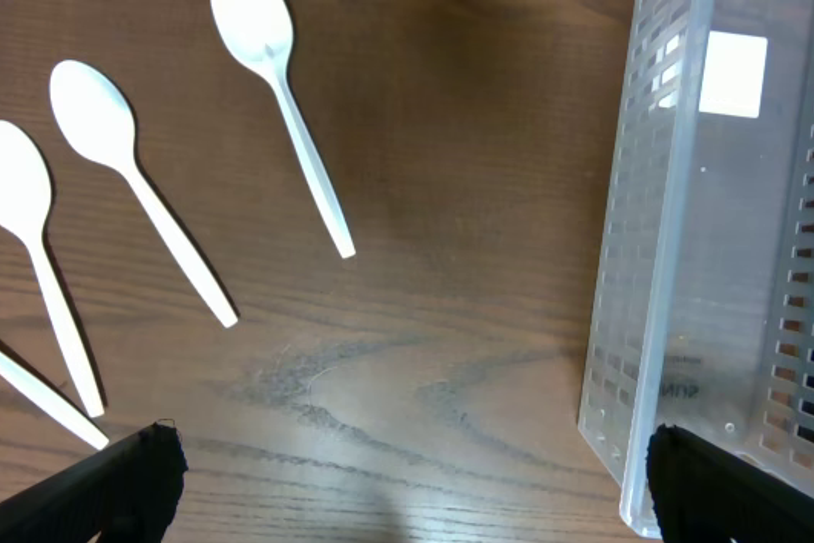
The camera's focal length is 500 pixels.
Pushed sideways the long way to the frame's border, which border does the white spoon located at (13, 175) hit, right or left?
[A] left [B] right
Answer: [B]
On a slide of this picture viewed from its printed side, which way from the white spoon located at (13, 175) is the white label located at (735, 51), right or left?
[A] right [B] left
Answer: [A]
